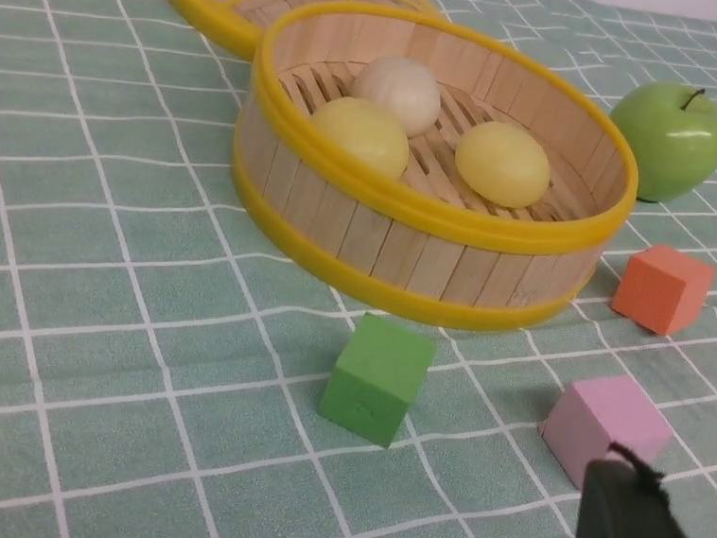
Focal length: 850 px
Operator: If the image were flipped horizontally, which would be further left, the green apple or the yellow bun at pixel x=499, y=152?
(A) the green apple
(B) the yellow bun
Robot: (A) the green apple
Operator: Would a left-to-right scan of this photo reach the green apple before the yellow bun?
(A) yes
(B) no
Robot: (B) no
